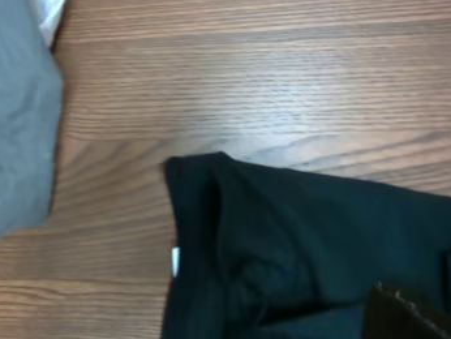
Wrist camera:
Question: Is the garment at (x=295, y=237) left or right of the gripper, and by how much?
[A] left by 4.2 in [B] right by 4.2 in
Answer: [B] right by 4.2 in

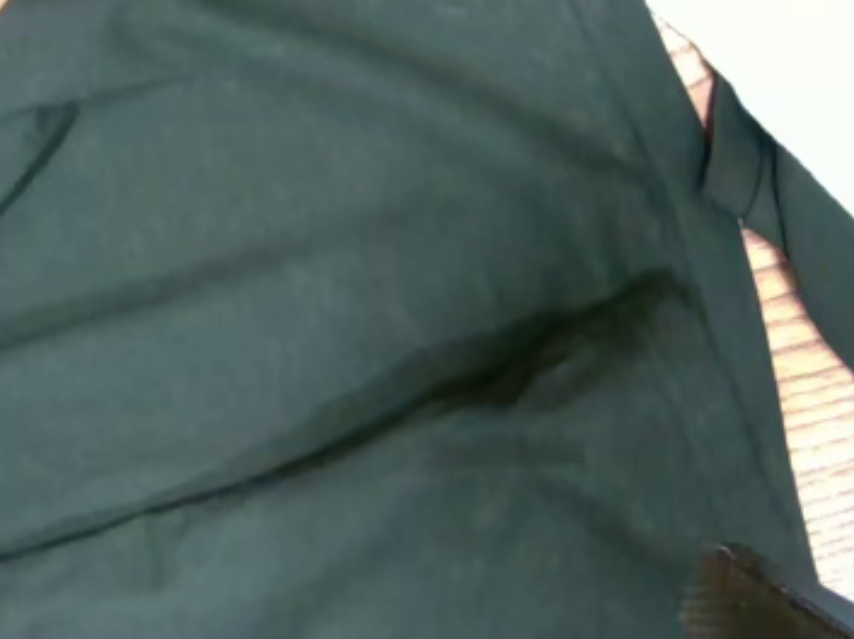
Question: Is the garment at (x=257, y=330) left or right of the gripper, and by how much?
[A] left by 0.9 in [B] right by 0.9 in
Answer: [A] left by 0.9 in

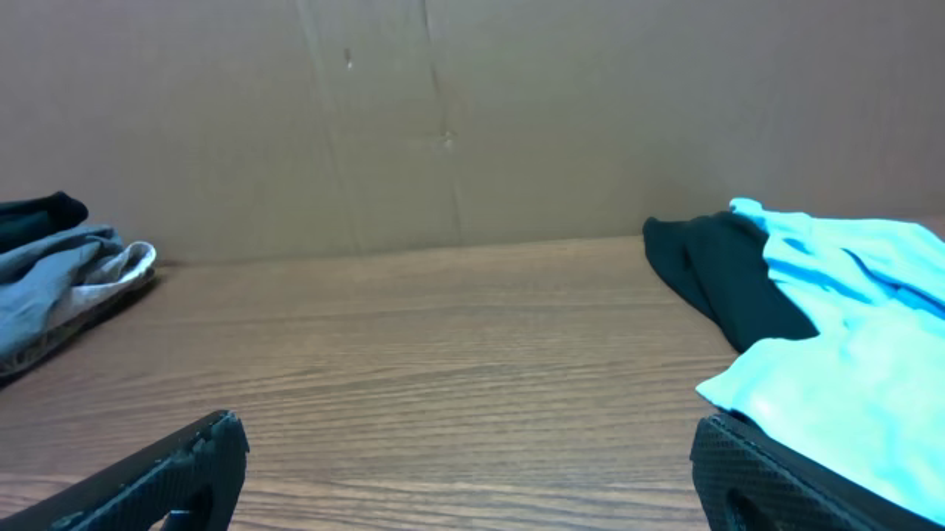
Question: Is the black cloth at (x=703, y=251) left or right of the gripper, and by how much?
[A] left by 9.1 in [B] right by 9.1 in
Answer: [B] right by 9.1 in

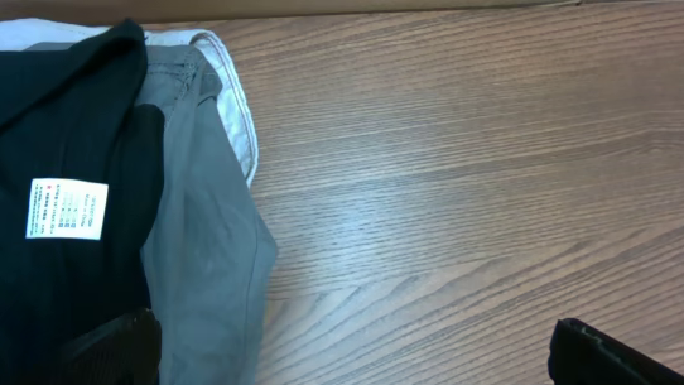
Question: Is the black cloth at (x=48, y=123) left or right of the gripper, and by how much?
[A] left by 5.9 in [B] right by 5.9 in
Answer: [A] left by 5.9 in

